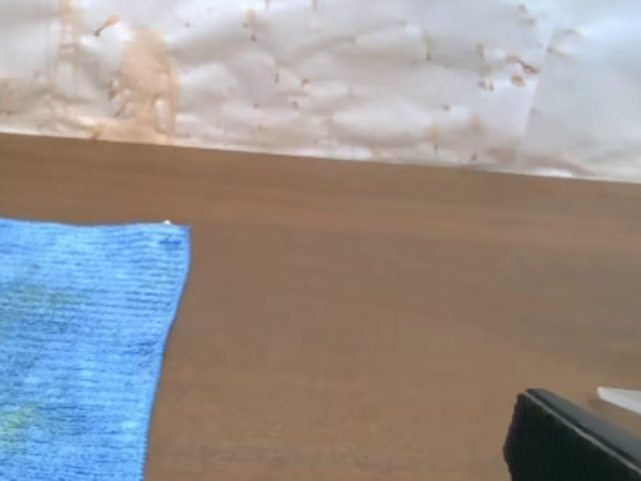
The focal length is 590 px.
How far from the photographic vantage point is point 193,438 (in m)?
0.30

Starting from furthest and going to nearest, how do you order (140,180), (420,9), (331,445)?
(420,9), (140,180), (331,445)

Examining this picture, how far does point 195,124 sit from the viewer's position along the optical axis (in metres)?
0.60

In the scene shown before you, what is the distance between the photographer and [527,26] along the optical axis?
59.7cm

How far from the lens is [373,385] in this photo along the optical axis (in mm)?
360

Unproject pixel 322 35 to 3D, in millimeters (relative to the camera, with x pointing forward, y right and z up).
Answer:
(576, 1, 201)

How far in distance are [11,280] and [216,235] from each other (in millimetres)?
161

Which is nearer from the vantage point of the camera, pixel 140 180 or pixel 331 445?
pixel 331 445

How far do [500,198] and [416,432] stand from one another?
0.33 meters

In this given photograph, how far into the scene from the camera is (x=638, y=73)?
2.087 feet

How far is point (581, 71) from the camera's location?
0.63m

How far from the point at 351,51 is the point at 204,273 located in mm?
291

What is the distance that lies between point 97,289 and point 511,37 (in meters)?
0.46

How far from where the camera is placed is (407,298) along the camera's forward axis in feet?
1.44

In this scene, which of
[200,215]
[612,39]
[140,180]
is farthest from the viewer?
[612,39]

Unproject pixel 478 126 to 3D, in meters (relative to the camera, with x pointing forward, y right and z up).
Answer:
(0.641, 0.159, 0.119)

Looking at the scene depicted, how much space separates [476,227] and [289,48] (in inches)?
9.62

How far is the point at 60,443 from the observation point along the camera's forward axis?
27.7 centimetres

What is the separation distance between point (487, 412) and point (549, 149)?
15.35 inches

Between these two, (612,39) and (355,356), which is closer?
(355,356)

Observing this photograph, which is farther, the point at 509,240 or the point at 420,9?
the point at 420,9

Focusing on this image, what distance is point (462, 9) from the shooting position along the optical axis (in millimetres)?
582

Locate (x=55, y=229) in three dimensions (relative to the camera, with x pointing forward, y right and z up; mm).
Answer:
(432, -206, 8)
